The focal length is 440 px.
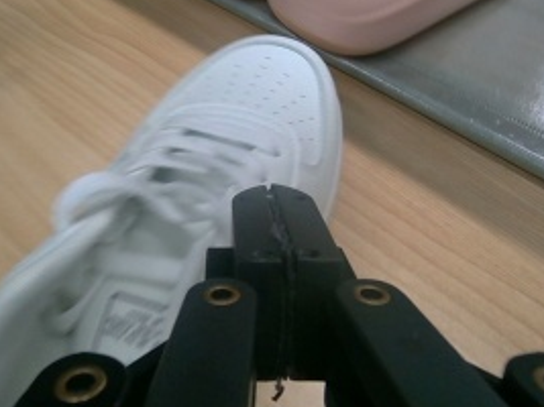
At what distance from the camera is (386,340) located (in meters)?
0.064

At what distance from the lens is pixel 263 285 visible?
8.3 cm

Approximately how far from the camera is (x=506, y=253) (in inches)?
8.89

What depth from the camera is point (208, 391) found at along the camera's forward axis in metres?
0.053

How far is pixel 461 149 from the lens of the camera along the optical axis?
0.846 feet

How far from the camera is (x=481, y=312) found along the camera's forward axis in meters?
0.210

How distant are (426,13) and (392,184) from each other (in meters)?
0.119

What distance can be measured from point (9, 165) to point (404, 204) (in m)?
0.220

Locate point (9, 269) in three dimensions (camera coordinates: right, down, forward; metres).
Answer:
(-0.130, 0.033, 0.207)

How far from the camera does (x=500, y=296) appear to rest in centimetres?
21.5

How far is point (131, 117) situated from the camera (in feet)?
0.859

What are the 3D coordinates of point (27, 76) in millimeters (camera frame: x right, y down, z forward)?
(-161, -84, 276)

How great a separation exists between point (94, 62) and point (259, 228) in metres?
0.243

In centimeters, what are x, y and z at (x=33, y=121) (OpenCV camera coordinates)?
(-14.6, -5.0, 25.7)

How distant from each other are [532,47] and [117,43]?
0.275m

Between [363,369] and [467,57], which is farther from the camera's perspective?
[467,57]

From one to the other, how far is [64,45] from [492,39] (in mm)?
289

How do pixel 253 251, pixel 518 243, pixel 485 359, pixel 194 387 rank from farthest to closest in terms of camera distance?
pixel 518 243 > pixel 485 359 > pixel 253 251 > pixel 194 387

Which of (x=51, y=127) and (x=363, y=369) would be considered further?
(x=51, y=127)

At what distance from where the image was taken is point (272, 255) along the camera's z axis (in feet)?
0.282

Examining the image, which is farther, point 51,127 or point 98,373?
point 51,127

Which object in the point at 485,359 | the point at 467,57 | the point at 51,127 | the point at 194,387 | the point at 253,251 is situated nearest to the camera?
the point at 194,387
